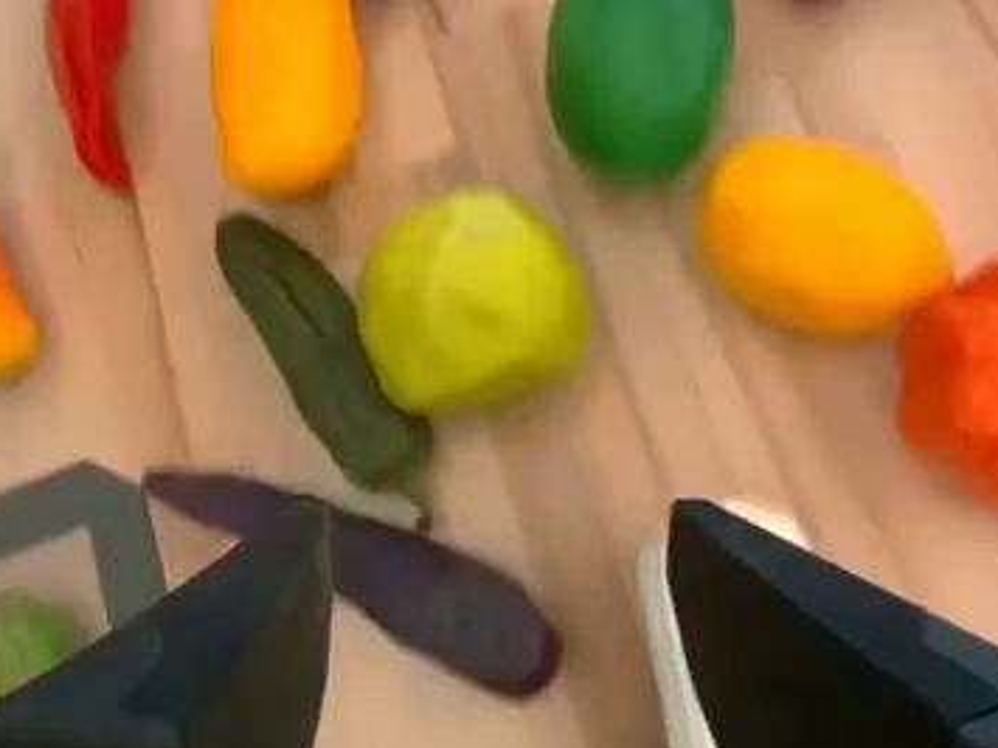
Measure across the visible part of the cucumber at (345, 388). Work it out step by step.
Actual size ~ 13.5 cm
Edge pixels: (237, 215), (427, 518)
Size in pixels = sqrt((427 - 237)**2 + (518 - 215)**2) = 358 px
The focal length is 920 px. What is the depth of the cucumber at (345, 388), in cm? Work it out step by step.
Distance = focal length * actual size / size in pixels = 920 * 13.5 / 358 = 34.7 cm
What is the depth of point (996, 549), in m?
0.283
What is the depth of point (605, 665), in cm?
30.2
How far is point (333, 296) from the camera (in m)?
0.331
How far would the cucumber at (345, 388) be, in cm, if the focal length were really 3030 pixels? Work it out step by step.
Distance = focal length * actual size / size in pixels = 3030 * 13.5 / 358 = 114.3 cm
